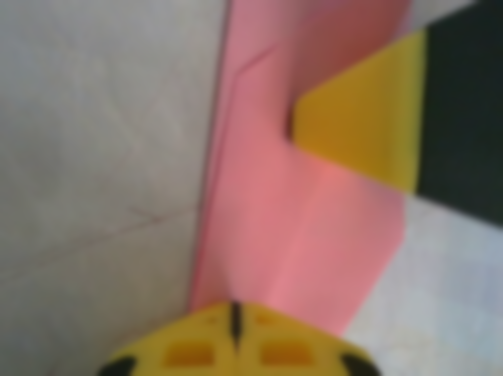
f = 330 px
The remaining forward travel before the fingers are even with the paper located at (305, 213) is 3 cm.
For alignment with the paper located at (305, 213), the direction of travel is right.
